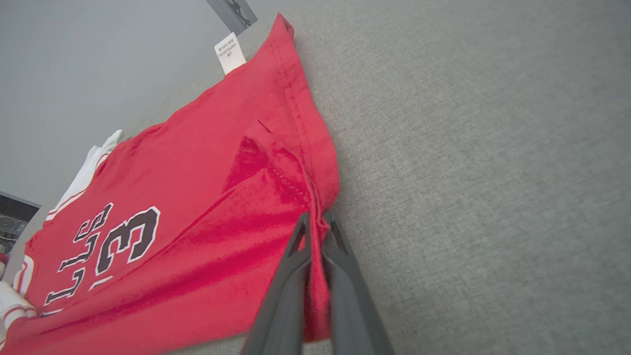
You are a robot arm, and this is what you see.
From the surface at (135, 253) to the surface at (390, 264) it is 16.4 cm.
Between the surface at (539, 102) and the surface at (346, 120), the lens is nearest to the surface at (539, 102).
From the lens, the surface at (390, 264) is about 9.5 cm away.
The surface at (519, 183) sits 8.6 cm from the camera.
Relative to the camera, the surface at (208, 323) sits at a depth of 11.3 cm.
The camera depth at the surface at (331, 137) is 13.7 cm.
The camera sees the surface at (135, 253) at a depth of 16.1 cm.
